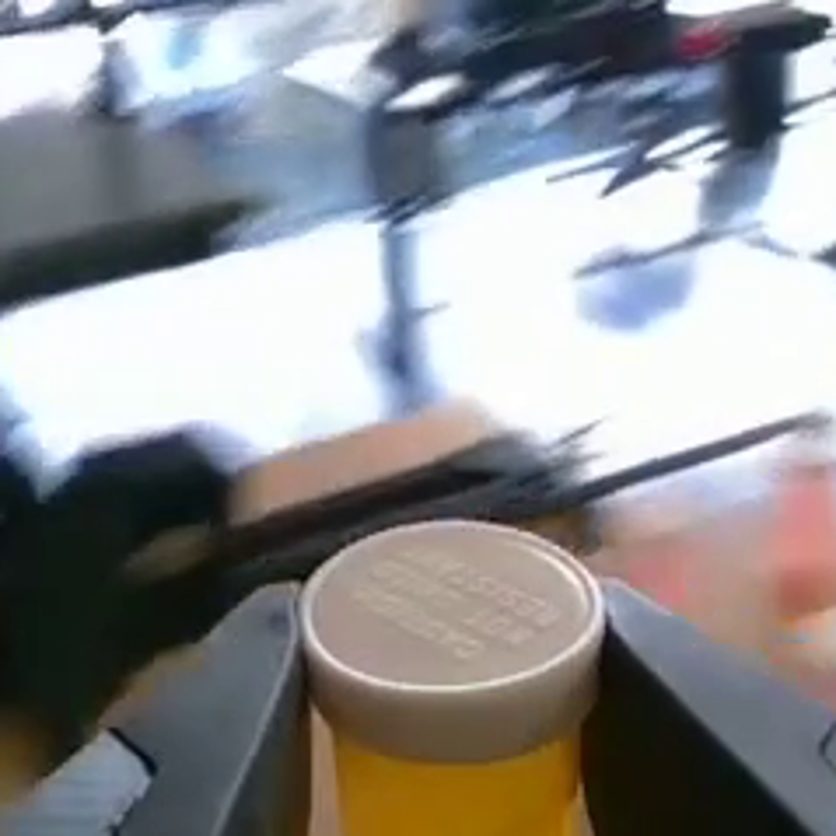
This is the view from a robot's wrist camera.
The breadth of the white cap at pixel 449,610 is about 24 mm.
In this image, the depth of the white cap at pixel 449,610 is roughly 95 mm.
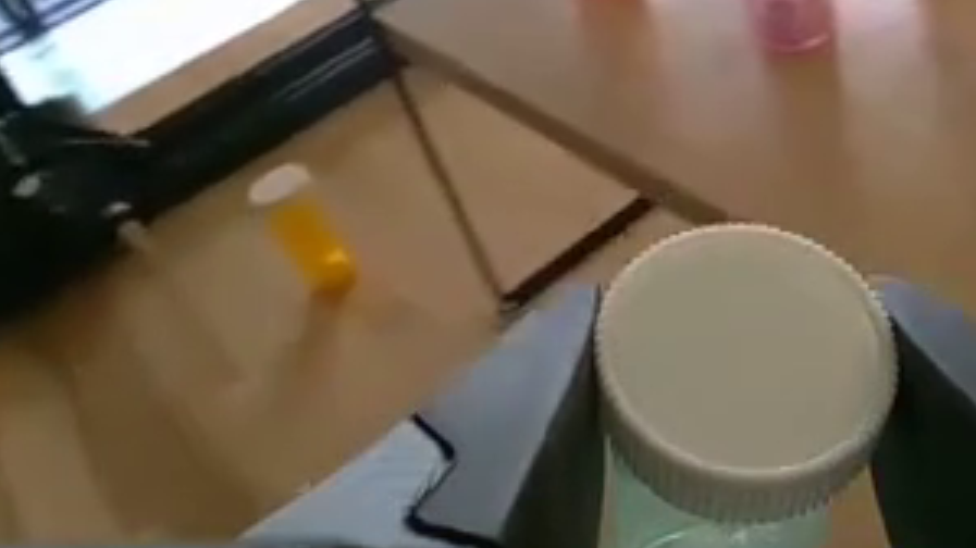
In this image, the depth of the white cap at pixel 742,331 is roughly 90 mm.
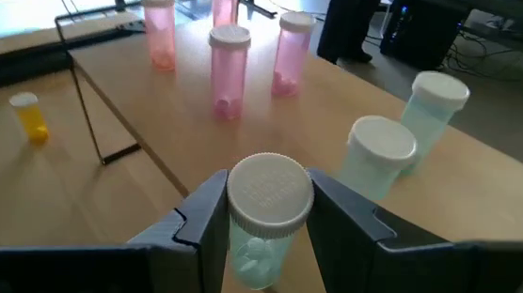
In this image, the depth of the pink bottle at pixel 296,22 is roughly 213 mm.
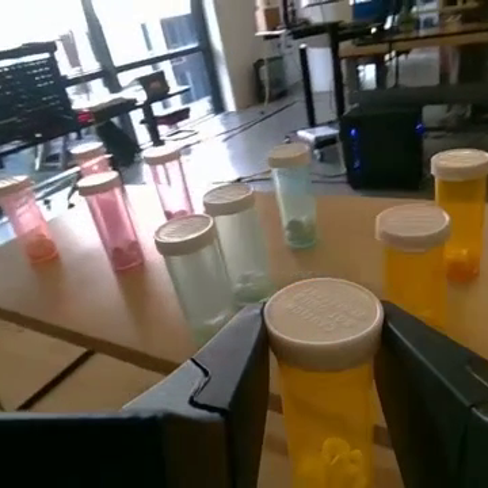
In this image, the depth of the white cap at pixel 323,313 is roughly 95 mm.
